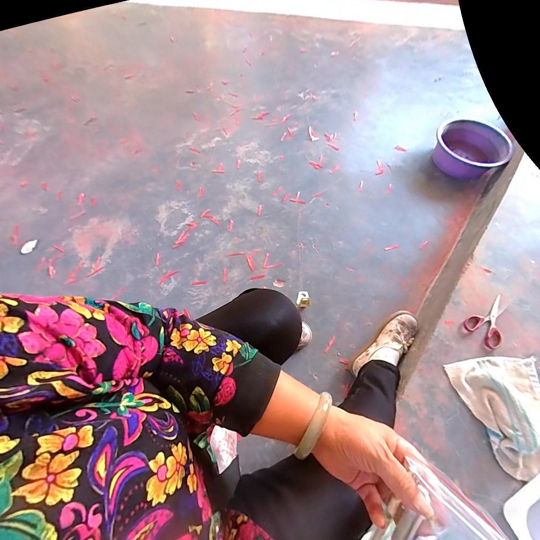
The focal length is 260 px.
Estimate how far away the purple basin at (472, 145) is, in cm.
112.9
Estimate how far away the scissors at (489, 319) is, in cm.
66.3
